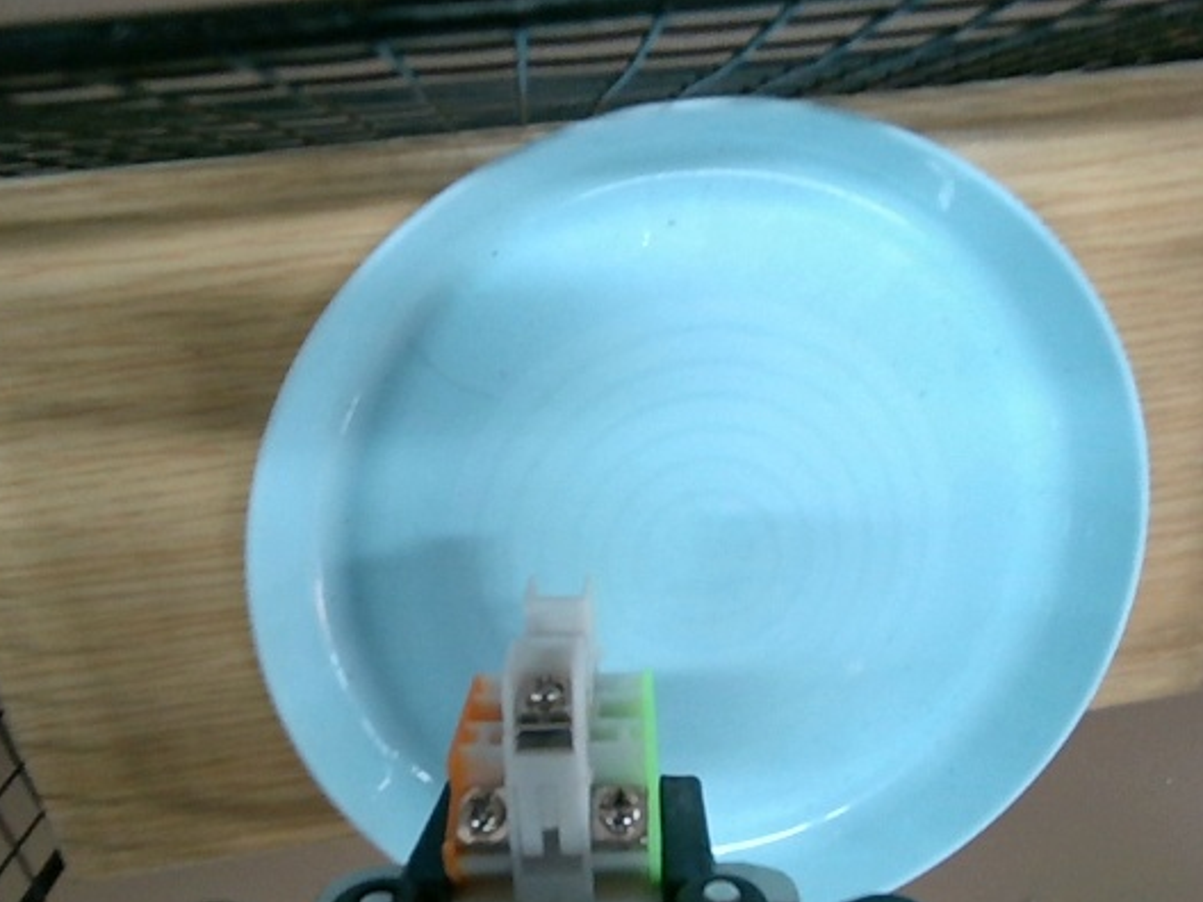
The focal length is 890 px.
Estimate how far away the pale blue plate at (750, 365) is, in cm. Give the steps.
True size ≈ 18.6 cm
Edges: (267, 435), (1140, 554)
Size in the image = √((1140 - 267)² + (554 - 435)²) = 881 px
Depth = focal length × true size / size in the image = 890 × 18.6 / 881 = 18.8 cm
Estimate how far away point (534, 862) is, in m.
0.117
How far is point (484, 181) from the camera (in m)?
0.154
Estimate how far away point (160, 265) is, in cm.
16.6
